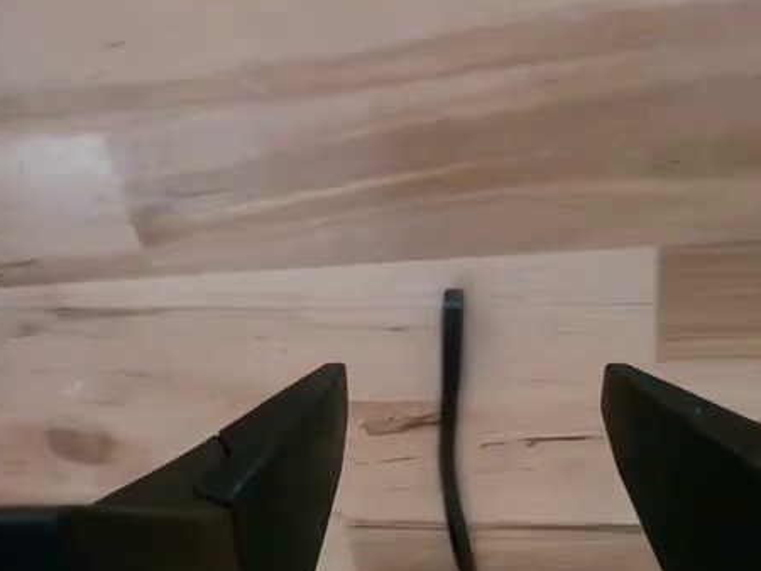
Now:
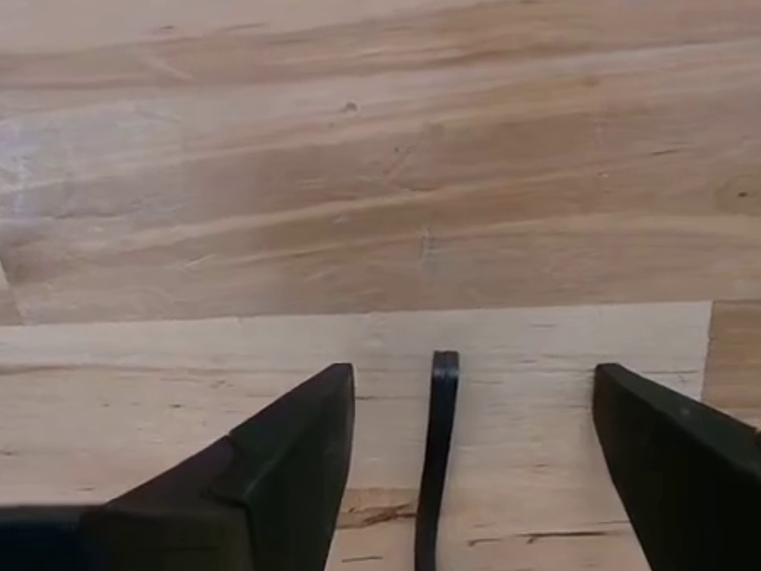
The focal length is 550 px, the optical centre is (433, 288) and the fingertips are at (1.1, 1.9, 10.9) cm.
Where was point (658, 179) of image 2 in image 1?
[608, 153]
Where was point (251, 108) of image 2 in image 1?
[308, 113]
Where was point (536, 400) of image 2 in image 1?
[529, 327]
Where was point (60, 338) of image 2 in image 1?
[178, 286]
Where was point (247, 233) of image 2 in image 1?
[309, 204]
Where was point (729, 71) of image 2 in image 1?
[655, 70]
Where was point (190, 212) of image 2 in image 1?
[268, 190]
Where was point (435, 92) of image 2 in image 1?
[435, 96]
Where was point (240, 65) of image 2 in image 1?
[301, 82]
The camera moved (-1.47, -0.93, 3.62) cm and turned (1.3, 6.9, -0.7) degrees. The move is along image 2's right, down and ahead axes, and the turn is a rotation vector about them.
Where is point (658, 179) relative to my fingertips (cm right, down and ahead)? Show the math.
Match in image 1: (608, 153)
Lens distortion: small
With the camera's turn undone = (608, 153) rotated by (-1.3, -6.9, 0.7) degrees = (538, 172)
Shift in x = 538 - 658 = -120 px
Pixels from centre = 538 - 433 = 105 px
Depth = (focal length × move right - pixels from centre × move ahead) / shift = (550 × (-1.47) - 105 × 3.62) / (-120) = (-808.5 - 380.1) / (-120) = -1188.6 / (-120) = 9.9 cm
Right of the camera = (x - centre x) × depth / focal length = (658 - 433) × 9.9 / 550 = 4.0 cm
Down from the camera = (y - centre y) × depth / focal length = (179 - 288) × 9.9 / 550 = -2.0 cm
Offset = (right, down, depth) - fingertips = (4.0, -2.0, 9.9) - (1.1, 1.9, 10.9) = (2.9, -3.9, -1.0) cm
If I closed now, would that point be between the fingertips? no
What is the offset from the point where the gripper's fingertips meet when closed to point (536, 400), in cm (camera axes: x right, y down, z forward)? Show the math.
Match in image 1: (529, 327)
Lens distortion: small
With the camera's turn undone = (529, 327) rotated by (-1.3, -6.9, 0.7) degrees = (461, 340)
Shift in x = 461 - 536 = -75 px
Pixels from centre = 461 - 433 = 28 px
Depth = (focal length × move right - pixels from centre × move ahead) / shift = (550 × (-1.47) - 28 × 3.62) / (-75) = (-808.5 - 101.36) / (-75) = -909.86 / (-75) = 12.1 cm
Right of the camera = (x - centre x) × depth / focal length = (536 - 433) × 12.1 / 550 = 2.3 cm
Down from the camera = (y - centre y) × depth / focal length = (400 - 288) × 12.1 / 550 = 2.5 cm
Offset = (right, down, depth) - fingertips = (2.3, 2.5, 12.1) - (1.1, 1.9, 10.9) = (1.2, 0.6, 1.2) cm
If I closed now, would that point be between the fingertips? maybe
